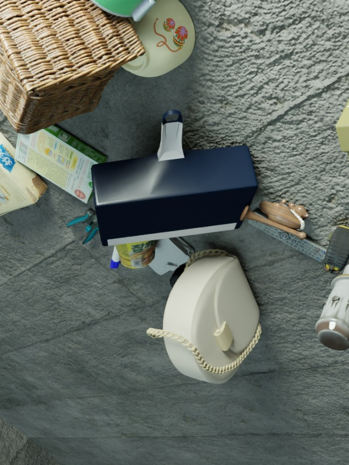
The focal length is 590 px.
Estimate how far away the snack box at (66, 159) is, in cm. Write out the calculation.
Endpoints: (17, 134), (92, 180)
True size ≈ 16.2 cm
Size in the image = √((92 - 17)² + (180 - 134)²) = 88 px
Depth = focal length × true size / size in the image = 590 × 16.2 / 88 = 108.6 cm
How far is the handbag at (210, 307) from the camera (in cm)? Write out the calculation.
Endpoints: (239, 262), (173, 366)
True size ≈ 22.2 cm
Size in the image = √((239 - 173)² + (366 - 262)²) = 123 px
Depth = focal length × true size / size in the image = 590 × 22.2 / 123 = 106.5 cm
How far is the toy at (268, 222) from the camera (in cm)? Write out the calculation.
Endpoints: (241, 213), (306, 233)
True size ≈ 10.2 cm
Size in the image = √((306 - 241)² + (233 - 213)²) = 68 px
Depth = focal length × true size / size in the image = 590 × 10.2 / 68 = 88.5 cm
